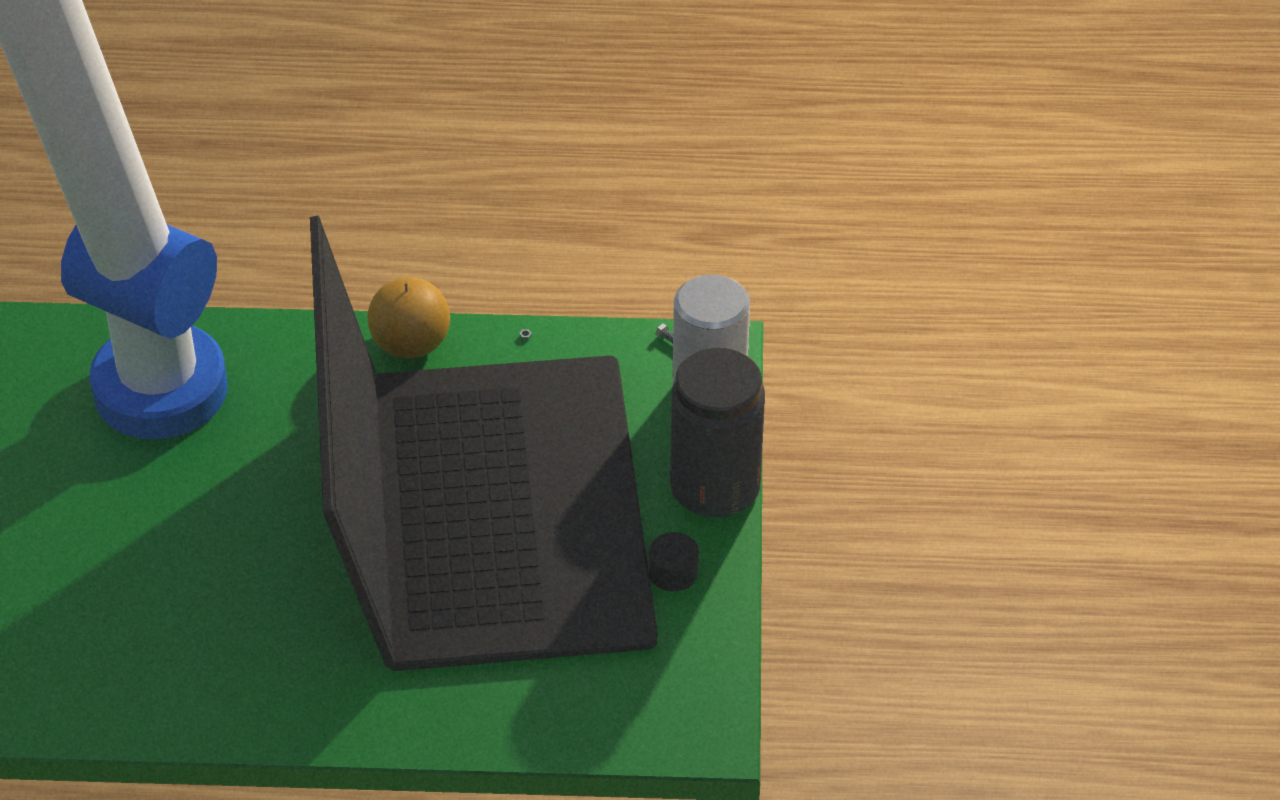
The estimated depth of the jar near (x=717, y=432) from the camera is 2.4m.
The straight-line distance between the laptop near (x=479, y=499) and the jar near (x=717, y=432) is 0.2m.
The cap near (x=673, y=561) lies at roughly 2.4m from the camera.
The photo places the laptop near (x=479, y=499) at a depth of 2.5m.
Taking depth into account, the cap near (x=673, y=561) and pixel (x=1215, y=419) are 1.4m apart.
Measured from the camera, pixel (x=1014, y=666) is 3.3m away.
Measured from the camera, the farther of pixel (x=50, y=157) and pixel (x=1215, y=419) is pixel (x=1215, y=419).
